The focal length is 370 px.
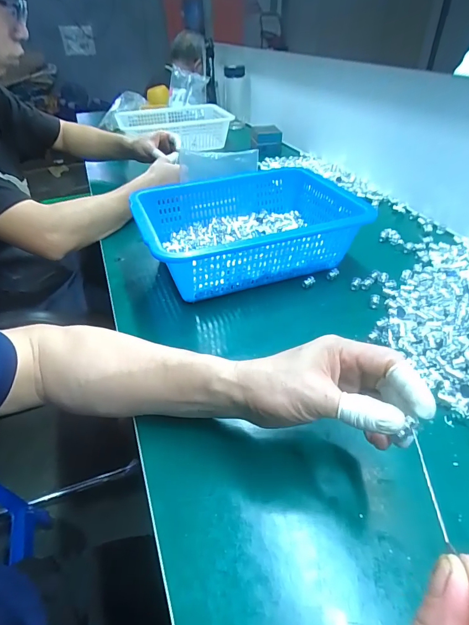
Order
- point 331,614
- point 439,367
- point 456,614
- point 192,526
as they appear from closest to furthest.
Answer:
1. point 456,614
2. point 331,614
3. point 192,526
4. point 439,367

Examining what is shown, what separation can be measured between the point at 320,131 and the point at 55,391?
1.046 m

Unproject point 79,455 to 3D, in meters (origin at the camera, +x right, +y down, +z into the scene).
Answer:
(-0.454, 0.418, 1.064)

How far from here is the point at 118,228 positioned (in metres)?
0.651

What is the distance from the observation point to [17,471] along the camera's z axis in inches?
40.10

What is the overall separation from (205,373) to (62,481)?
98.9 centimetres

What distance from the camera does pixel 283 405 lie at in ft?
0.873

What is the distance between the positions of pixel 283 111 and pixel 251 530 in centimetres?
118.6

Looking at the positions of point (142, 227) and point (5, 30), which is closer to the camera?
point (142, 227)

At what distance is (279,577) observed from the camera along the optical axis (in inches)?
10.03

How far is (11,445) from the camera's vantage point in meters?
1.013

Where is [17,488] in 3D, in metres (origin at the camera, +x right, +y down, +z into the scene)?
(-0.604, 0.490, 1.013)

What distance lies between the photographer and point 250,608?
23.9cm

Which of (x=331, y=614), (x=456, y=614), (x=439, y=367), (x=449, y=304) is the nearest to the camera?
(x=456, y=614)

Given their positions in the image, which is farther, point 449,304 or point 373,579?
point 449,304

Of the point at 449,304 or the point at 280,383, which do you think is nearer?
the point at 280,383

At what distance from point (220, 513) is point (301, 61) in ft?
3.352

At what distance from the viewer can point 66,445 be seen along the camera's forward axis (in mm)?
1061

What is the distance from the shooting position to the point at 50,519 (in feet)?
3.305

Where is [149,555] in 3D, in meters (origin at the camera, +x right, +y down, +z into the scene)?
(-0.119, 0.340, 0.511)

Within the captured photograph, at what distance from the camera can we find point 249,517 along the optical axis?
28.4 cm

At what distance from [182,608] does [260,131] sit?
1.097m

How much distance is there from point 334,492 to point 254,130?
103.6 cm
